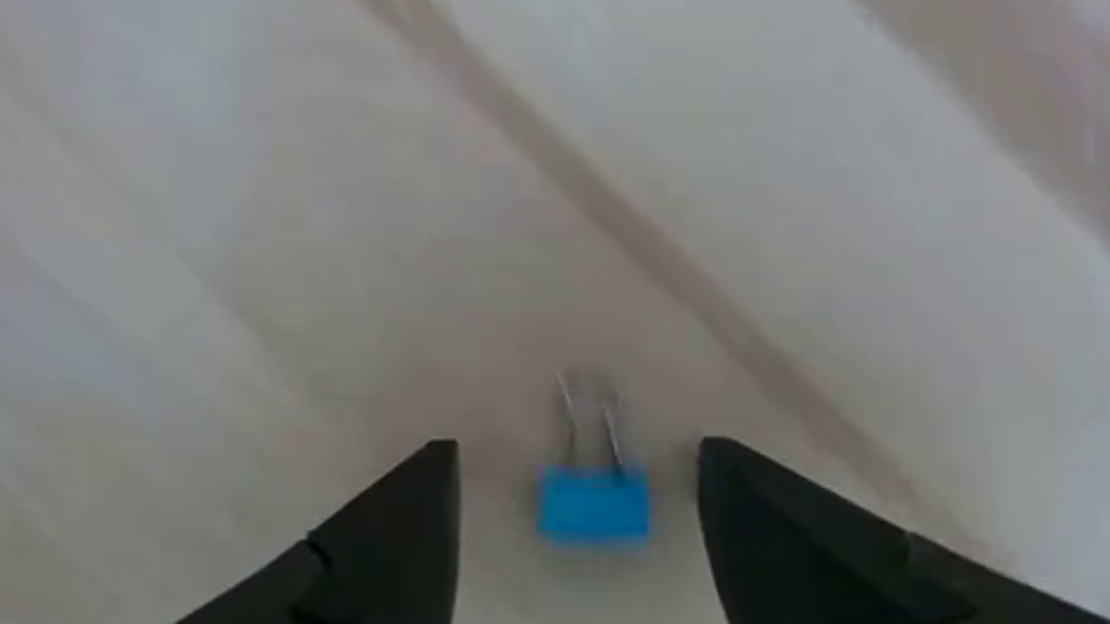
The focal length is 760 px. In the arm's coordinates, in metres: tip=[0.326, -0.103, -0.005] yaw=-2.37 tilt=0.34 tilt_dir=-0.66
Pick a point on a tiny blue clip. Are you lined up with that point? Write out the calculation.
Tiny blue clip: at (592, 505)
Where the gripper would land: (572, 459)
Error right in the image ≈ 0.004 m
Error up in the image ≈ -0.006 m
Image right, in the arm's axes = (cos(yaw), sin(yaw)) = (cos(-2.37), sin(-2.37)) = (-0.717, -0.697)
Image up, in the arm's axes = (-sin(yaw), cos(yaw)) = (0.697, -0.717)
Move = error right * image right + error up * image up = 0.004 * (-0.717, -0.697) + (-0.006) * (0.697, -0.717) = (-0.007, 0.002) m
Target = tip + move = (0.326, -0.103) + (-0.007, 0.002) = (0.319, -0.101) m
Distance to move = sqrt((-0.007)^2 + 0.002^2) = 0.007 m
Lined up (within 0.02 m)? 0.007 < 0.02, so yes
